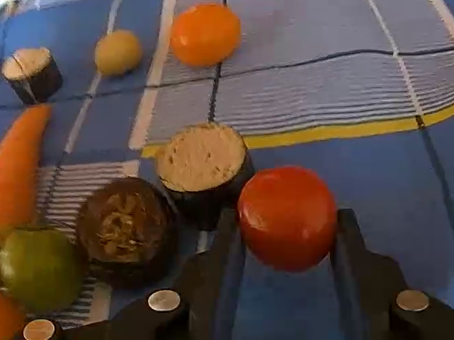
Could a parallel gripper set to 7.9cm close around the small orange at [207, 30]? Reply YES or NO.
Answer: YES
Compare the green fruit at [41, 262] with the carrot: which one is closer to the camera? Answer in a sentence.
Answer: That would be the green fruit.
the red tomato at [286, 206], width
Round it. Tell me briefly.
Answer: The red tomato at [286, 206]: about 3cm.
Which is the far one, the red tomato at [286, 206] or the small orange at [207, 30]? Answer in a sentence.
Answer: The small orange lies farther out.
